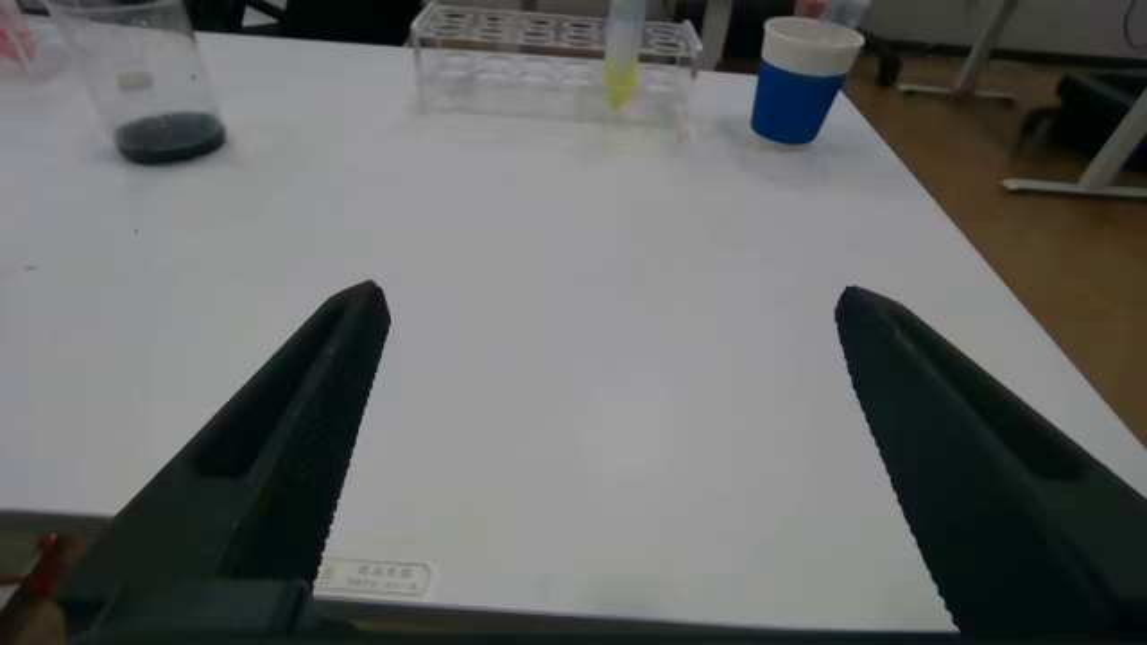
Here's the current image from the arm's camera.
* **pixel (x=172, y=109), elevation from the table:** 4 cm
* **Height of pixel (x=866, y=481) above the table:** 0 cm
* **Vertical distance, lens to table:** 22 cm
